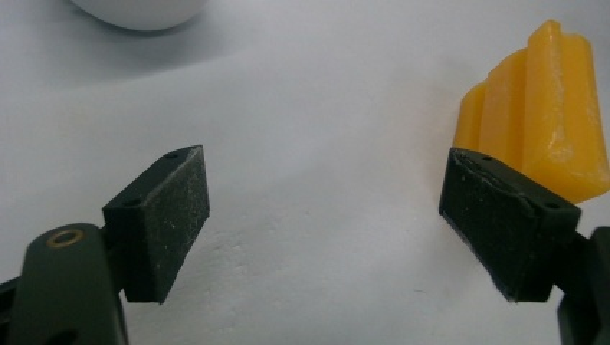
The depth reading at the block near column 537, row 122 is 13.4 cm.
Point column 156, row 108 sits 16.1 cm from the camera.
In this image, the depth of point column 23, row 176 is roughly 13.1 cm.
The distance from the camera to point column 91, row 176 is 13.8 cm.
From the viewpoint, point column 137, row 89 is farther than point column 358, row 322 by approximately 2.6 cm.
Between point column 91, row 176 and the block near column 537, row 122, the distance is 19.8 cm.
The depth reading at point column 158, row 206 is 7.5 cm.
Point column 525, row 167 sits 12.7 cm from the camera.
